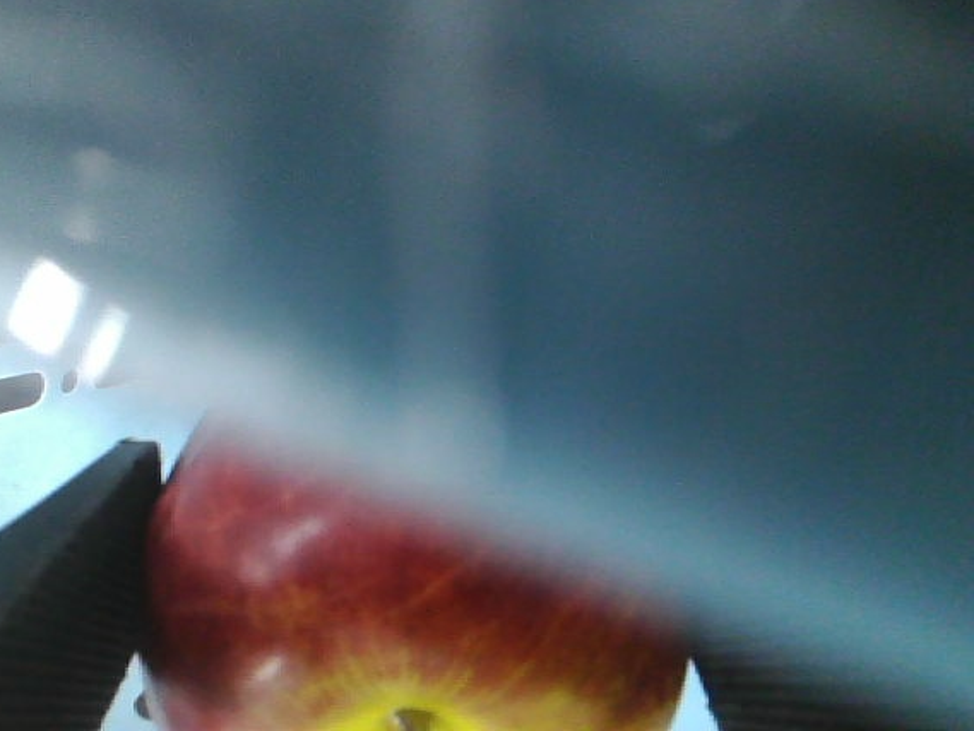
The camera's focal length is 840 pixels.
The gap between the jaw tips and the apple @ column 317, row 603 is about 4.2cm.
